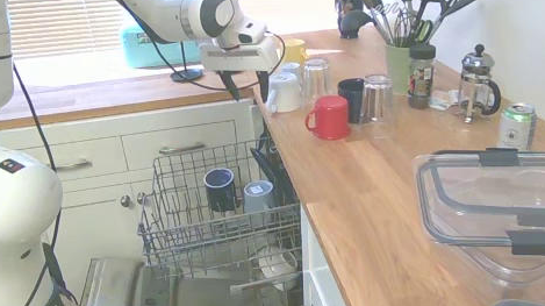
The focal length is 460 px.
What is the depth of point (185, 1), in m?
0.91
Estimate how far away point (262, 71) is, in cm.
107.1
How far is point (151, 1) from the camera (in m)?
0.92
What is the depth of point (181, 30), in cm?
92.3
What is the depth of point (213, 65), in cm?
111.5
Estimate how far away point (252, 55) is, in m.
1.04
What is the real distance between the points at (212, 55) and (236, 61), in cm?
6.8
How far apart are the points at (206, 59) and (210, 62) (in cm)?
1.3
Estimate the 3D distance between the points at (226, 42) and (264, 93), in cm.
16.6
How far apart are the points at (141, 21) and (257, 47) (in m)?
0.25
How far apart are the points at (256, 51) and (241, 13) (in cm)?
9.2
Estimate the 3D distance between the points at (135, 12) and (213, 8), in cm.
15.1
